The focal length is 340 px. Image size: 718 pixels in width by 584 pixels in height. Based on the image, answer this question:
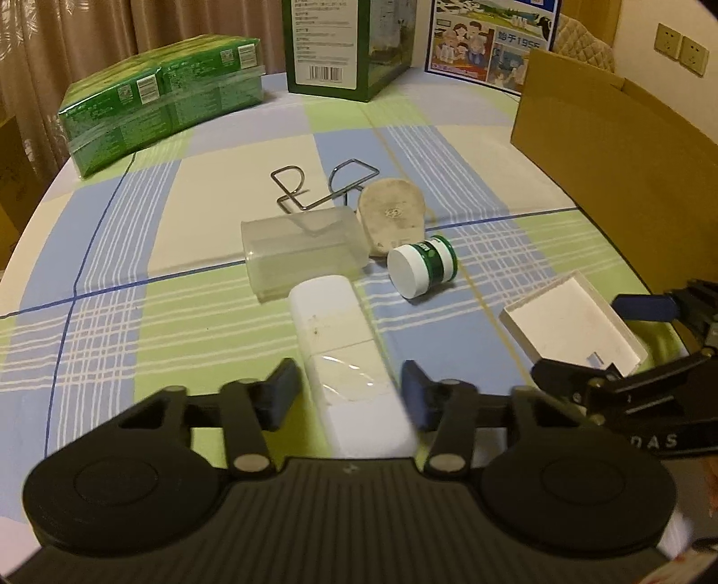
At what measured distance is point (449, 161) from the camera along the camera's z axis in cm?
31.1

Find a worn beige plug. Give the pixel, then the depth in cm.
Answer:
(393, 215), 21.0 cm

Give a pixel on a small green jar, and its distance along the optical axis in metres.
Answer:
(423,264), 0.186 metres

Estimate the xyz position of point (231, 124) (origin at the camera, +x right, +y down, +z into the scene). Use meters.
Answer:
(-0.146, -0.200, 0.362)

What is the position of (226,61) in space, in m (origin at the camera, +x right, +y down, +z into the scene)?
(-0.152, -0.277, 0.326)

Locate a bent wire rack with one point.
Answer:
(336,194)

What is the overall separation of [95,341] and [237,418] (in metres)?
0.171

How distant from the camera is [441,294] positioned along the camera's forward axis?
20.7 centimetres

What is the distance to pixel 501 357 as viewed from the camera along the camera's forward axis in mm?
176

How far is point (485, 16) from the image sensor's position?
406 millimetres

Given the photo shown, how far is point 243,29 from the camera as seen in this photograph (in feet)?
3.188

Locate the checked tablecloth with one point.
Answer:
(179, 315)

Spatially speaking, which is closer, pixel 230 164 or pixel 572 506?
pixel 572 506

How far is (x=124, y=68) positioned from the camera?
30.5 centimetres

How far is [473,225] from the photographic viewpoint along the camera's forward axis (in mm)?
250

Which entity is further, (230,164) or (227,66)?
(227,66)

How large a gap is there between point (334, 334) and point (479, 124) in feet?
1.209

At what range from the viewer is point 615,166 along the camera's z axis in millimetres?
213

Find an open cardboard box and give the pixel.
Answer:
[619,166]

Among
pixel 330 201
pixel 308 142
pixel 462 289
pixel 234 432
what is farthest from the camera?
pixel 308 142

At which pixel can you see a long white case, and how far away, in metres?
[345,355], 0.154 metres

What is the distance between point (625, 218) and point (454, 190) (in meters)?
0.166

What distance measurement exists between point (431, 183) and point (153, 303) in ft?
0.804
